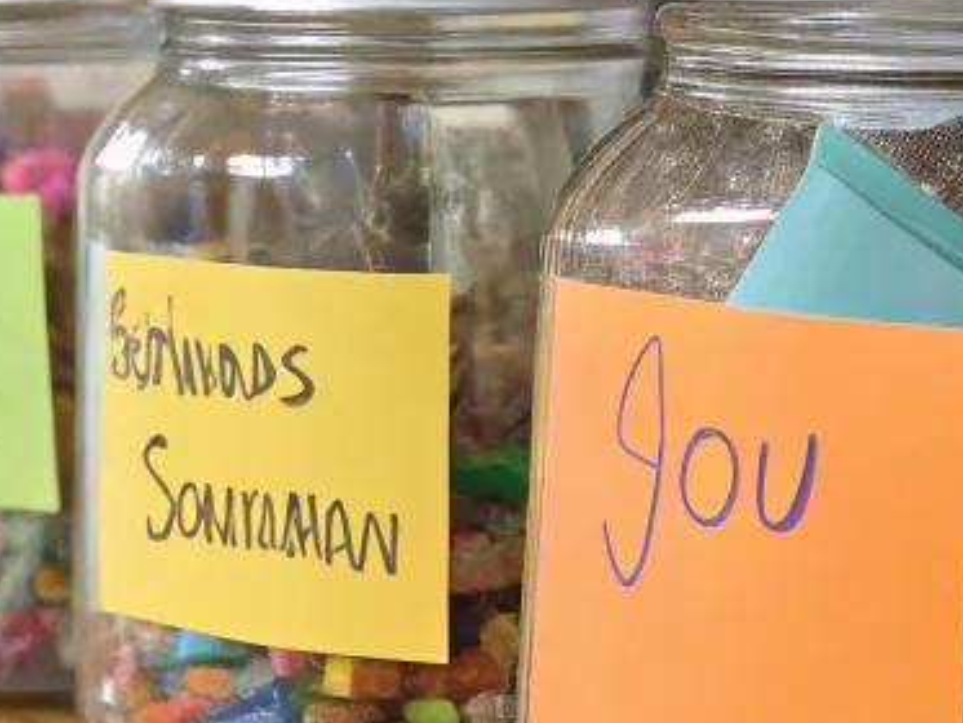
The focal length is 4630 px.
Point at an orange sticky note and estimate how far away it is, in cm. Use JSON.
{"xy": [755, 584], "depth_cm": 69.2}
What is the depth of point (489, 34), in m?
0.83
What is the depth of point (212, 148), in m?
0.87
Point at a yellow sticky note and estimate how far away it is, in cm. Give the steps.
Position in the image: (277, 453)
Endpoints: (161, 251), (383, 654)
Apparent size = √((383 − 161)² + (654 − 251)²) = 460 px
Actual size ≈ 8.4 cm
Depth = focal length × actual size ÷ apparent size = 4630 × 8.4 ÷ 460 = 84.5 cm
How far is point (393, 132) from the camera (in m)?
0.84
